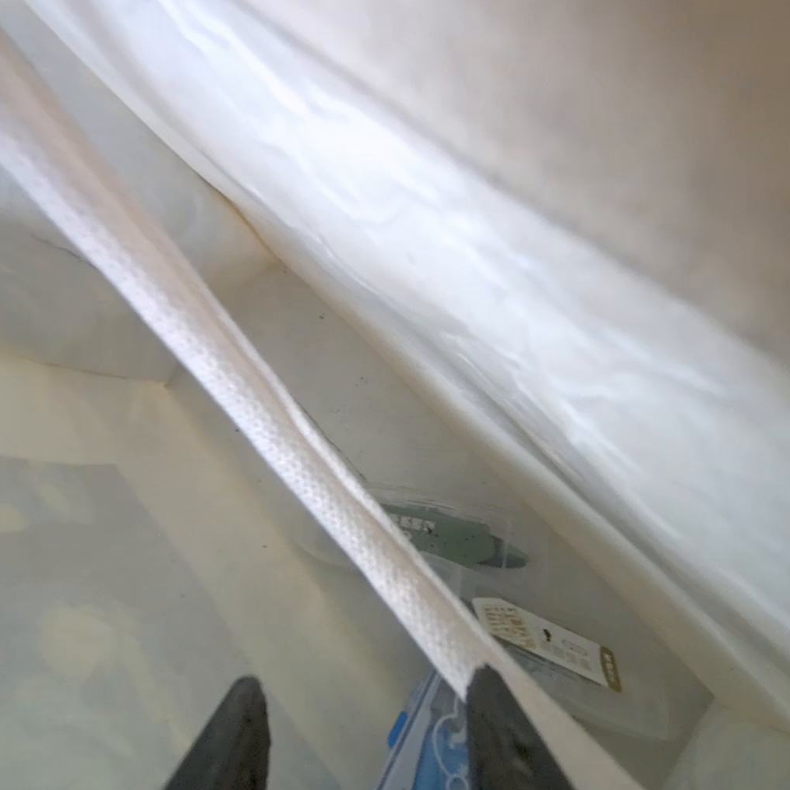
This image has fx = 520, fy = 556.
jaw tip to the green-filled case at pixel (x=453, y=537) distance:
8.0 inches
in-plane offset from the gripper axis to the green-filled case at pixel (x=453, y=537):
right by 1.9 inches / down by 4.1 inches
